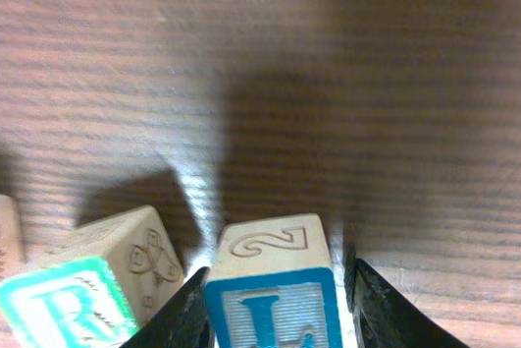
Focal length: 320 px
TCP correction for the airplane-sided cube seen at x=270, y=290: 0.001 m left, then 0.016 m up
